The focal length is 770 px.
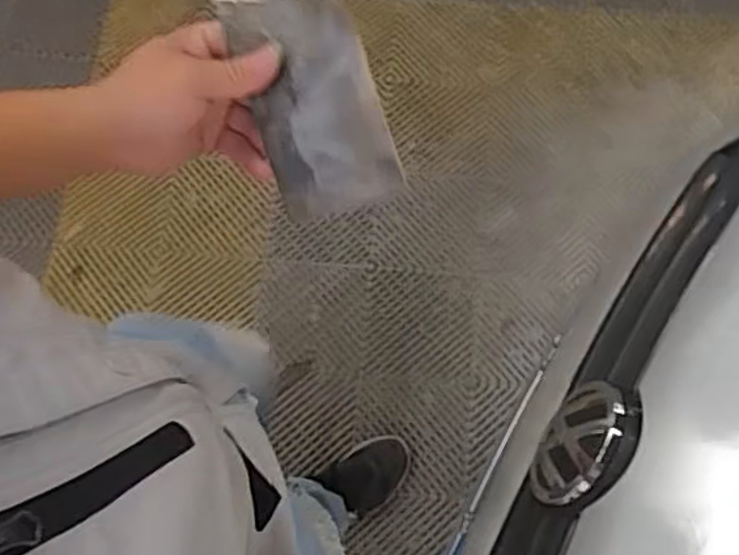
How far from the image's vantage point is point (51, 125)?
1.435 ft

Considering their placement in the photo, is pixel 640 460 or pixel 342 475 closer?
pixel 640 460

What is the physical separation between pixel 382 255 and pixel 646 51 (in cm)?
71.8

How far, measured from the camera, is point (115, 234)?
1.515 m

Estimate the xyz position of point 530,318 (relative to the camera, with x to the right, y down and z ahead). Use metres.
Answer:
(0.305, 0.077, 1.435)

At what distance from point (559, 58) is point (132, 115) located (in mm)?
1343

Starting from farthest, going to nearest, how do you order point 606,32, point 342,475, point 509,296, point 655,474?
point 606,32 > point 509,296 > point 342,475 > point 655,474

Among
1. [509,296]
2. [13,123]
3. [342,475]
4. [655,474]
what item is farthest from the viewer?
[509,296]

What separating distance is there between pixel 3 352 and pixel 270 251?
3.840 feet

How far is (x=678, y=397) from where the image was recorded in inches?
26.64

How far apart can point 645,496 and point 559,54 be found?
1.191 metres

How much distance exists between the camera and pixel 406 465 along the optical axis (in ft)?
4.442

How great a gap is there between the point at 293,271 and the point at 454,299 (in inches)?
12.30

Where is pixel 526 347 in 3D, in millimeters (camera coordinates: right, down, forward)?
(294, 130, 1421)

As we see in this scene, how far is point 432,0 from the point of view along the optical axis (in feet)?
5.485

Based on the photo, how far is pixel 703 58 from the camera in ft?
5.121

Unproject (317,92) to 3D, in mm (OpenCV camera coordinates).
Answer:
(-29, -107, 446)

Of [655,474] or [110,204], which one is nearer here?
[655,474]

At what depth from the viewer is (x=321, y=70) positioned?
0.442m

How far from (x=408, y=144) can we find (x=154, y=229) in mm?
518

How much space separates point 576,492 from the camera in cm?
70.7

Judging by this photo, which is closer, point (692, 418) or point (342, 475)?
point (692, 418)

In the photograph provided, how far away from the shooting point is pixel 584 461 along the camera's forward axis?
71.7cm
